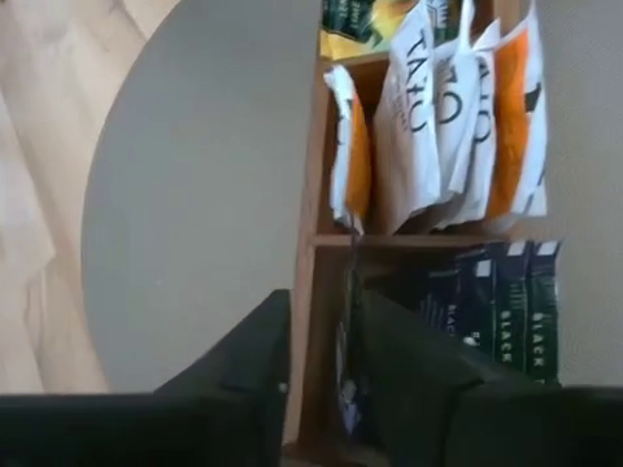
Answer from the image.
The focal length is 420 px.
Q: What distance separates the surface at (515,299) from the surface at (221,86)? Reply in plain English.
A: The distance is about 21.7 centimetres.
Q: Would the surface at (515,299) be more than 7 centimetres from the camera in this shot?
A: Yes
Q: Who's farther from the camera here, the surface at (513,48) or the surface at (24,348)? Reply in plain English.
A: The more distant is the surface at (24,348).
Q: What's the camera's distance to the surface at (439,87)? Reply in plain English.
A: Roughly 12.9 centimetres from the viewpoint.
